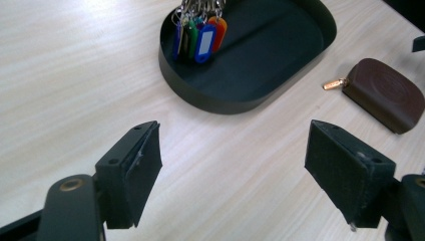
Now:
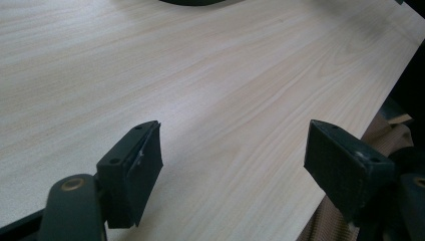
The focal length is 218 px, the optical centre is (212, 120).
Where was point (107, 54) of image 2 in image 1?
[186, 182]
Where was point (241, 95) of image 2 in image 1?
[289, 201]
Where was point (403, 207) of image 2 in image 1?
on the gripper
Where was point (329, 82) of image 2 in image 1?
hidden
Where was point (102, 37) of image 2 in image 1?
[180, 166]
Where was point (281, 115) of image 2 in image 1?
[324, 215]
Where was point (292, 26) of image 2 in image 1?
[328, 111]
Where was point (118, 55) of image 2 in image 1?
[193, 181]
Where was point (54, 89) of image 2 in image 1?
[155, 225]
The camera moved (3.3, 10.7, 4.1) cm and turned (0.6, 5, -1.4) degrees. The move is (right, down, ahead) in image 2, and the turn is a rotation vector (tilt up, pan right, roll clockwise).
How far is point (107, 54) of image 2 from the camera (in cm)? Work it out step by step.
Same point in image 1: (186, 182)
Lens distortion: small
With the camera's turn undone = (186, 182) rotated by (-0.6, -5, 1.4) degrees = (165, 185)
Shift in y = 185 - 54 = 131 px
Pixels from centre = 185 - 120 = 65 px
Depth = (focal length * move down - pixels from centre * move ahead) / shift = (218 * 10.7 - 65 * 4.1) / 131 = (2332.6 - 266.5) / 131 = 2066.1 / 131 = 15.8 cm
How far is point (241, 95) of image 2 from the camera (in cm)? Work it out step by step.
Same point in image 1: (289, 201)
Lens distortion: small
With the camera's turn undone = (289, 201) rotated by (-0.6, -5, 1.4) degrees = (266, 203)
Shift in y = 203 - 95 = 108 px
Pixels from centre = 203 - 120 = 83 px
Depth = (focal length * move down - pixels from centre * move ahead) / shift = (218 * 10.7 - 83 * 4.1) / 108 = (2332.6 - 340.3) / 108 = 1992.3 / 108 = 18.4 cm
